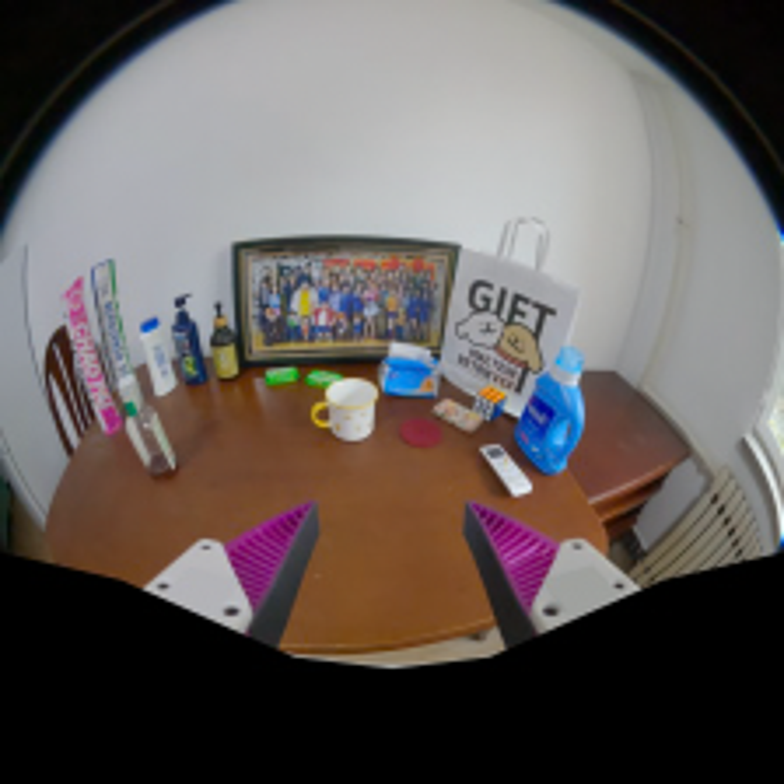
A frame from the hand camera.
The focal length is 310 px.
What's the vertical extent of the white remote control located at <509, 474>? It stands 1.8 centimeters high.
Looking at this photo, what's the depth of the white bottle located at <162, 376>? 61.2 centimeters, roughly.
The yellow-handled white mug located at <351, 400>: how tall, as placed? It's 9.2 centimeters tall.
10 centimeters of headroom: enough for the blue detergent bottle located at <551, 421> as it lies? No.
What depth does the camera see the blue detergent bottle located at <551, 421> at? Somewhere near 51.9 centimeters.
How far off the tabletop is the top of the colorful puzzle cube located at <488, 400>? It reaches 5.5 centimeters.
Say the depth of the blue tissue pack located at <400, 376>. 71.2 centimeters.
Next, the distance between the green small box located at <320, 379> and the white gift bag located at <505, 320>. ~45.2 centimeters
